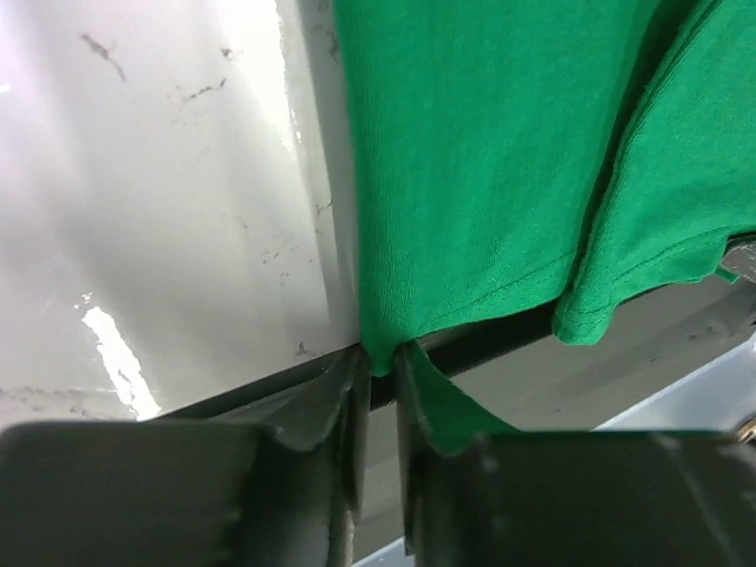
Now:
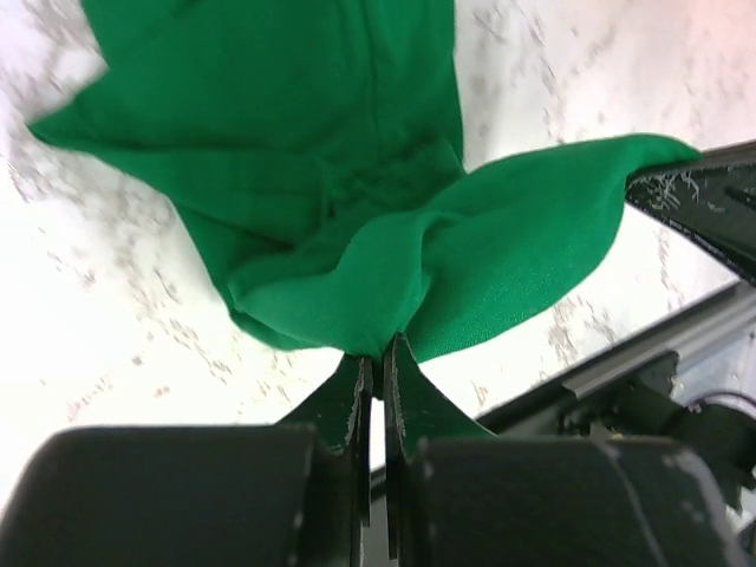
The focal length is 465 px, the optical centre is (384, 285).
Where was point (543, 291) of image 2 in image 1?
moved
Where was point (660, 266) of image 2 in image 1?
out of view
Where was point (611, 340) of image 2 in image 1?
out of view
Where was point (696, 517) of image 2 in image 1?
on the gripper
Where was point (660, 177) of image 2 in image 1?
moved
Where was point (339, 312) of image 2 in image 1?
moved
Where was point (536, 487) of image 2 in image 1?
on the gripper
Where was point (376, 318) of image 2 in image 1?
moved
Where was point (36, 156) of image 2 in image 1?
out of view
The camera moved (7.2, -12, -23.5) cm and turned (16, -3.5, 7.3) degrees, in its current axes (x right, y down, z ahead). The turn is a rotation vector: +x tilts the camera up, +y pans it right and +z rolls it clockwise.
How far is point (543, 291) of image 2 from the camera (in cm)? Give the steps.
Match in image 1: it moved, so can't triangulate
Depth ~ 16.5 cm
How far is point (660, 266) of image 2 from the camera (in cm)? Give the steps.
Match in image 1: out of view, so can't triangulate
Depth ~ 49.8 cm
